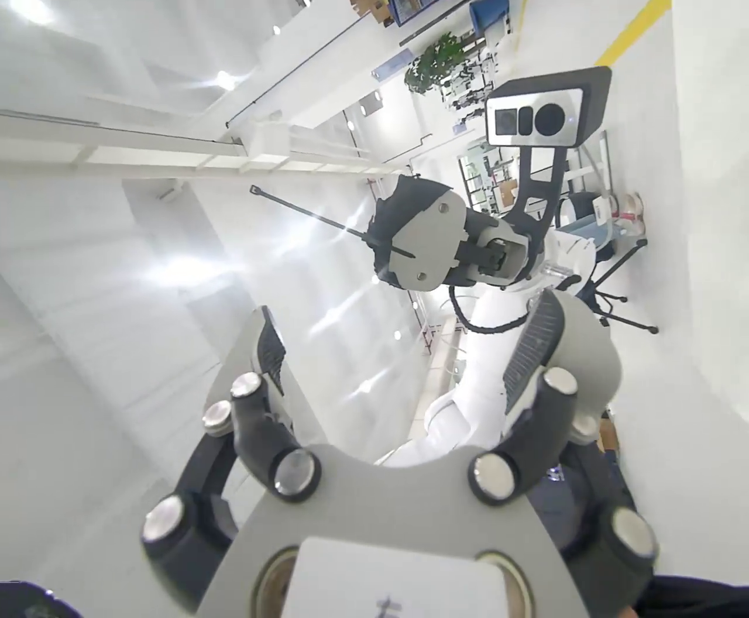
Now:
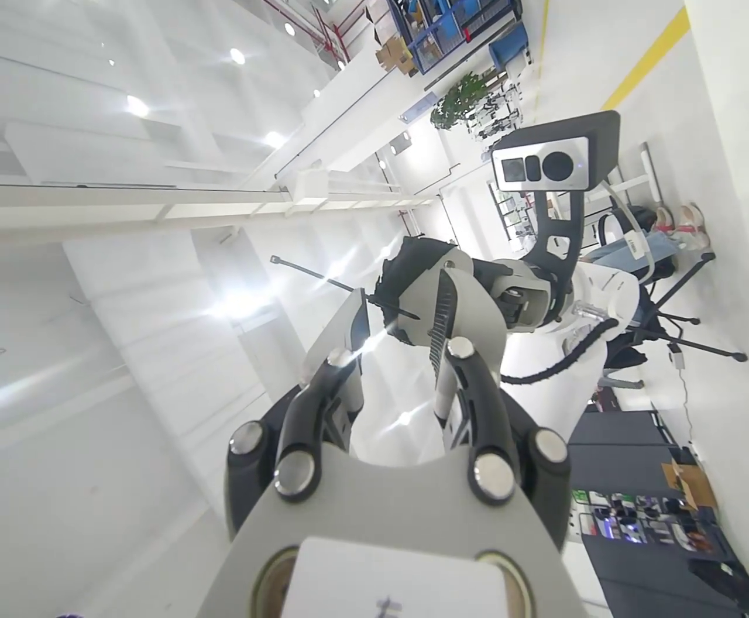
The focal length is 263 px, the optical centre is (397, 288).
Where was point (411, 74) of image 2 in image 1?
[386, 23]
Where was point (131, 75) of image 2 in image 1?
out of view
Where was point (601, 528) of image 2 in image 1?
hidden
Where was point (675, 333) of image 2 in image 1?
[607, 309]
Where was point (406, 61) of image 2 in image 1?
[381, 7]
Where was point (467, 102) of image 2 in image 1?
[443, 66]
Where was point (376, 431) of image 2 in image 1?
[337, 399]
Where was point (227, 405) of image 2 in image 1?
[176, 377]
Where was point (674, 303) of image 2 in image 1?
[609, 283]
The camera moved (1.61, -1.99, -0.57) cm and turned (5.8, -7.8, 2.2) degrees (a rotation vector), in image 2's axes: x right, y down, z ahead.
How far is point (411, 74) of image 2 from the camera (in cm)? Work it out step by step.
Same point in image 1: (386, 23)
Lens distortion: small
With the camera's turn undone = (386, 23) rotated by (-5.8, 7.8, -2.2) degrees = (412, 71)
Disparity in y = 71 - 74 = -3 px, too small to triangulate
Depth by eye ~ 446.4 cm
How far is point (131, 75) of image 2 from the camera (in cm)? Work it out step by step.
Same point in image 1: out of view, so can't triangulate
Depth by eye ~ 336.7 cm
